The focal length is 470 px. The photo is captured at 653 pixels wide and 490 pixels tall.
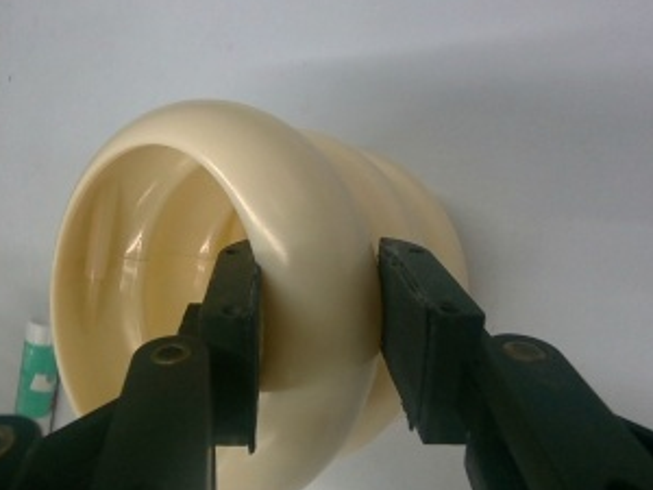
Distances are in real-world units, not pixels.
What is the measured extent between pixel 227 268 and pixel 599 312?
0.13 meters

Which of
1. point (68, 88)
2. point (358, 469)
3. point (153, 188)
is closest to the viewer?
point (153, 188)

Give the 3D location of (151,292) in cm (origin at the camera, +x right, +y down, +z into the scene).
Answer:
(-5.8, 1.6, 15.2)

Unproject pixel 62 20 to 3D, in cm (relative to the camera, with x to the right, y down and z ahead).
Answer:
(-19.6, -16.6, 33.2)

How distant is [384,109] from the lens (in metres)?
0.20

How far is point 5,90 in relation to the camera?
0.38 m

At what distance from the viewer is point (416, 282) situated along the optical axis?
0.270 feet

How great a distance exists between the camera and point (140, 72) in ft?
0.93

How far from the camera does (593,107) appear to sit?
0.16m

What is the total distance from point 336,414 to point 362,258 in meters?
0.03

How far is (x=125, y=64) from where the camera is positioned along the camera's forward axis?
29.0cm

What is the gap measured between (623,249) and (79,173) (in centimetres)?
31.6

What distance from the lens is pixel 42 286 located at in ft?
1.13

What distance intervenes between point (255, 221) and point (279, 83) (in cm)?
15.9

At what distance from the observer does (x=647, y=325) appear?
5.96 inches

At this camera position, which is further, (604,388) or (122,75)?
(122,75)

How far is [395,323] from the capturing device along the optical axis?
87 millimetres

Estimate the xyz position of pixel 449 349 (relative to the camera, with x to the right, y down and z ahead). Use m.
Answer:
(0.018, 0.015, 0.072)

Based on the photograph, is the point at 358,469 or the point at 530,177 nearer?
the point at 530,177

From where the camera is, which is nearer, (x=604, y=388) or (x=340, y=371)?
(x=340, y=371)

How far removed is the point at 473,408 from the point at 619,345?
11.0 centimetres

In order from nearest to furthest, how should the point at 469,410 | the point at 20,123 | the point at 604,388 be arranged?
the point at 469,410 < the point at 604,388 < the point at 20,123

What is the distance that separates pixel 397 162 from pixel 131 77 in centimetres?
19.1
